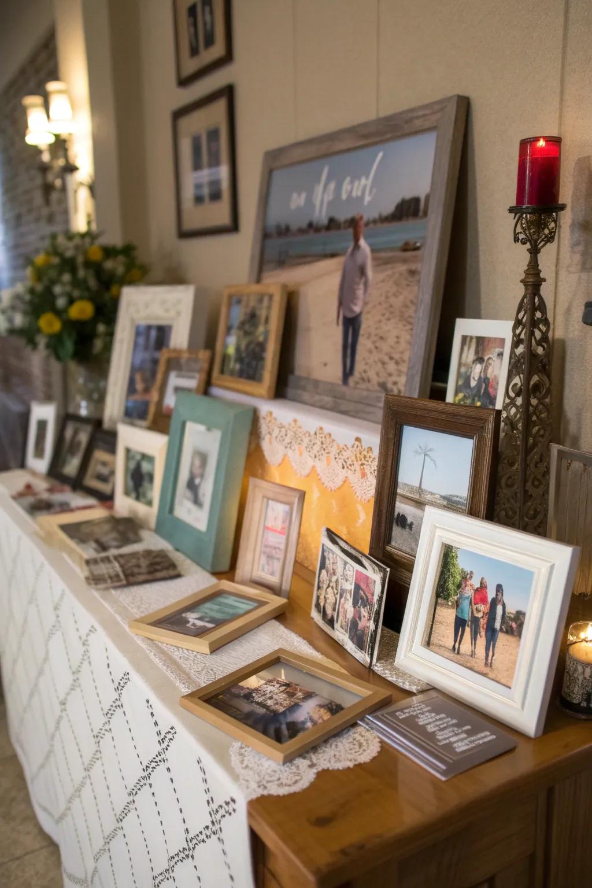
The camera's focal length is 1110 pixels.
**the red pillar candle at [539, 171] how wide**
around 5 cm

**Any idea how wide the framed photo of couple at [487, 613] is?**
around 20 cm

**Tell me the width of the flower arrangement at [73, 296] in the real world.**
around 31 cm

**How distant is the flower arrangement at [73, 296] from the framed photo of couple at [487, 613]?**
around 143 cm

**As seen in the photo, which lies farther from the camera: the flower arrangement at [73, 296] or the red pillar candle at [539, 171]?**
the flower arrangement

**Sanity check: how long is the red pillar candle at [539, 171] really?**
around 8 cm

